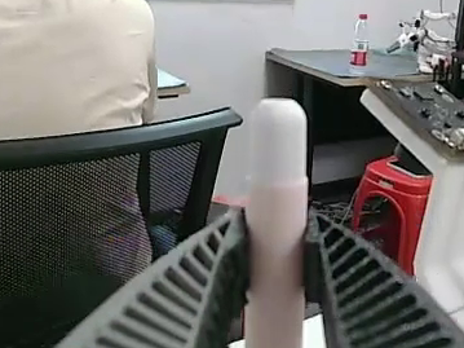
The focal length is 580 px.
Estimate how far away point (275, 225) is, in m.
0.123
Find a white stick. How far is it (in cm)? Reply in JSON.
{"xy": [279, 186], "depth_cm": 12.2}
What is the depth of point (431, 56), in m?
2.421
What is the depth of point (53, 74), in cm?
70.5
